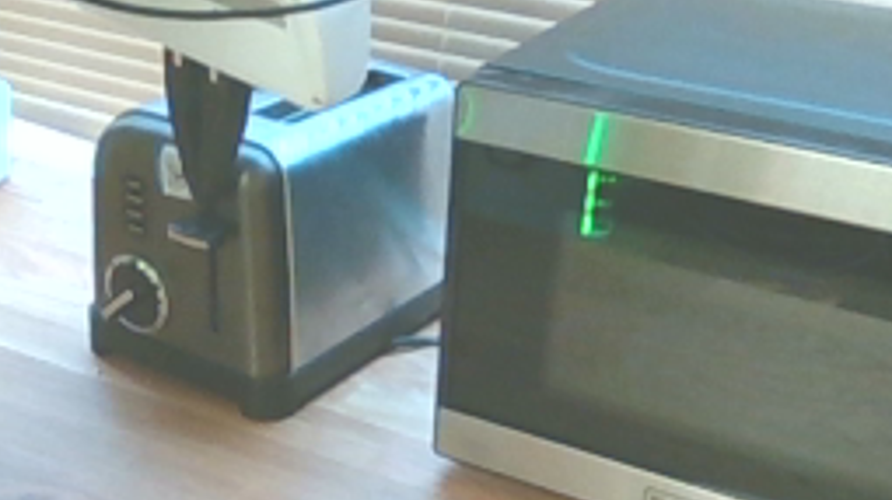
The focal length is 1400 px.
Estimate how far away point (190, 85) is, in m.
0.782
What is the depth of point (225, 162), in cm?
80.3
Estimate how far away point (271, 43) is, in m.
0.713
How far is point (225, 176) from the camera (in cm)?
81.2
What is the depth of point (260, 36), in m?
0.716
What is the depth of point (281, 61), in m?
0.714
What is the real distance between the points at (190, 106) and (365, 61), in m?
0.125
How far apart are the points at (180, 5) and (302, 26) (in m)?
0.090
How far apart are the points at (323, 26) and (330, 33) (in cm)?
0.6
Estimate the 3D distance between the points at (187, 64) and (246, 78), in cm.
3.6
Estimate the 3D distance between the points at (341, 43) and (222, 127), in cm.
11.3
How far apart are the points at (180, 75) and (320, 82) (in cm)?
11.6
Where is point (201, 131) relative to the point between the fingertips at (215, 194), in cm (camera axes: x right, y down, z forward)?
-0.6, -3.1, -3.6
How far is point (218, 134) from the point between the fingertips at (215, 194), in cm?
5.3
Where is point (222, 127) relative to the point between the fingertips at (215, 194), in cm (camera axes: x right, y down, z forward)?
0.7, -3.0, -5.0
